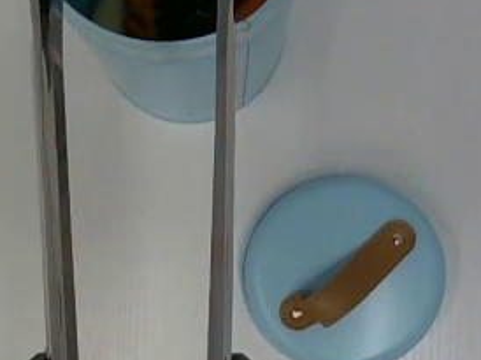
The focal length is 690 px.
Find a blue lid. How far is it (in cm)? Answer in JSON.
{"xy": [327, 216], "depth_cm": 36.9}
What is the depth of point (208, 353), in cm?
39.3
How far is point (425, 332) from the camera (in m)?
0.369
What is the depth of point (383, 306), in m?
0.364
